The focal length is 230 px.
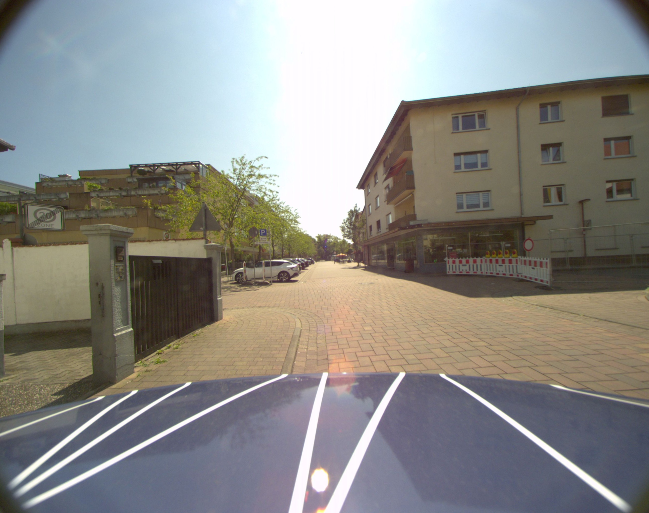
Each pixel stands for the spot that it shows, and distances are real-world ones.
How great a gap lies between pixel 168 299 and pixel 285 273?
37.2 ft

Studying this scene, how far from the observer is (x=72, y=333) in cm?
532

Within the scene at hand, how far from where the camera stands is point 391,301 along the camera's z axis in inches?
297

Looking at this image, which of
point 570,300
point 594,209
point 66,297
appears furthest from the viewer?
point 594,209

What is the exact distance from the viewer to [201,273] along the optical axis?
5047 mm

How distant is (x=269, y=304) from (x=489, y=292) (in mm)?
8211

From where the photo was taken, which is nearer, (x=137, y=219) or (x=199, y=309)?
(x=199, y=309)

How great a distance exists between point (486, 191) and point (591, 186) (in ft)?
21.4

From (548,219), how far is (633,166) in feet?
24.5

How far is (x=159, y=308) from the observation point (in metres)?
3.86

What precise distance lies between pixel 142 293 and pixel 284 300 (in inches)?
225

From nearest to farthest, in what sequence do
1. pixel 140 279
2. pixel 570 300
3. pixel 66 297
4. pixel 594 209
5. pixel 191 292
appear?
pixel 140 279
pixel 191 292
pixel 66 297
pixel 570 300
pixel 594 209

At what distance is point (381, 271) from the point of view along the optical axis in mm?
20433

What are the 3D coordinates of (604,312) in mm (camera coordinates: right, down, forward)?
(6349, 1228, 5192)

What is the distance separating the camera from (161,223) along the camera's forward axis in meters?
18.2

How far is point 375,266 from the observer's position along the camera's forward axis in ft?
97.1

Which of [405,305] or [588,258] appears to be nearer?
[405,305]

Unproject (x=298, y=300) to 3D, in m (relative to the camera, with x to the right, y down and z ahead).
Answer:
(-1.07, 1.59, 8.80)

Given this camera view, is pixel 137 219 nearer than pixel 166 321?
No

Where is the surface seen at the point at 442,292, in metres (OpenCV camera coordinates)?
(4.57, 1.31, 8.94)

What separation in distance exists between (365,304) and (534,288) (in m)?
7.11

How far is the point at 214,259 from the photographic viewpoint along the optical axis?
5.57 metres

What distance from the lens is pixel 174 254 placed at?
5.57 m
